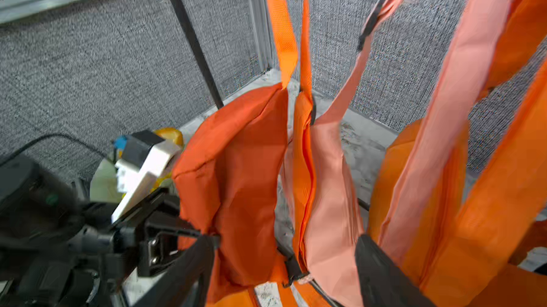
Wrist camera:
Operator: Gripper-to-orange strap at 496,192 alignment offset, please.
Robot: Right: 11.3 cm, then up: 1.1 cm.
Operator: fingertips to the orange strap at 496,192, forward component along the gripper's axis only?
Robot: ~2.4 cm.
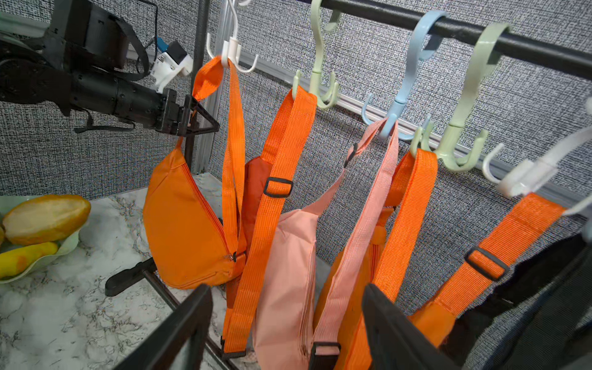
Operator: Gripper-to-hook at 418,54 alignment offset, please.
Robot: Right: 13.5 cm, then up: 10.1 cm.
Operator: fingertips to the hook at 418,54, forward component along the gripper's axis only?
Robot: ~19.0 cm.
